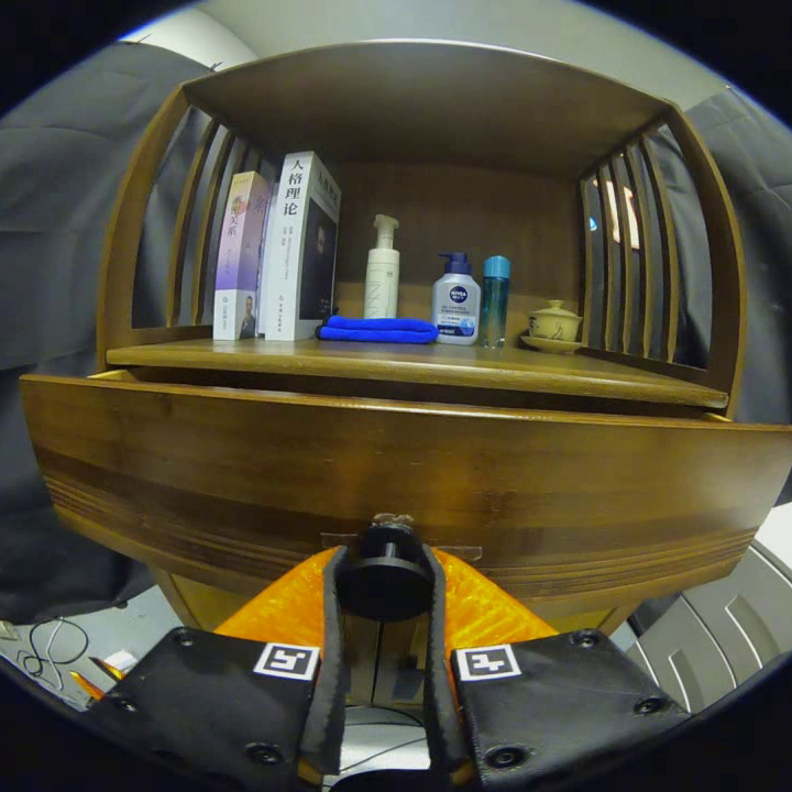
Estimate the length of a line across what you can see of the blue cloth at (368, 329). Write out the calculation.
Real size ≈ 13.4 cm
Edge pixels: (319, 328), (437, 331)
Apparent size = √((437 - 319)² + (331 - 328)²) = 118 px
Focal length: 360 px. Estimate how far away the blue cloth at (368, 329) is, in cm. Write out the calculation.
Depth = focal length · real size / apparent size = 360 · 13.4 / 118 = 40.9 cm
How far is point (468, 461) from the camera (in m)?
0.148
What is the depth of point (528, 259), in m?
0.508
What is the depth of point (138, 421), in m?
0.155
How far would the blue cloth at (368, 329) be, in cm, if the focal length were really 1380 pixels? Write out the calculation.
Depth = focal length · real size / apparent size = 1380 · 13.4 / 118 = 156.7 cm
